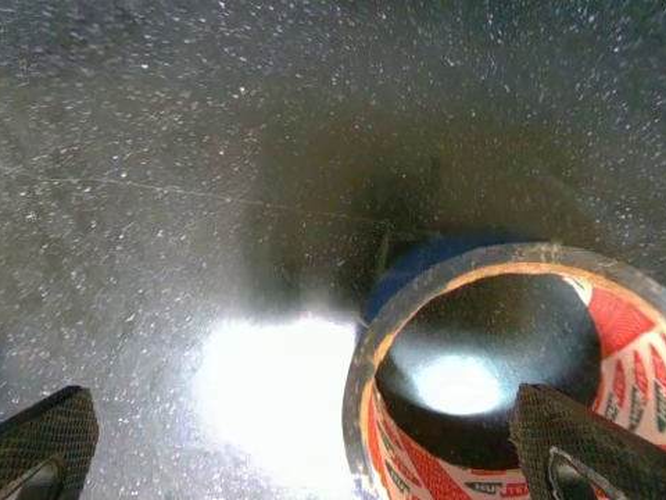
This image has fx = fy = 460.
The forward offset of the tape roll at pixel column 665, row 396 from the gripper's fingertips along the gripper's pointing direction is 1.1 cm.
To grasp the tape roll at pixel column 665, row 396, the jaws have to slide right.
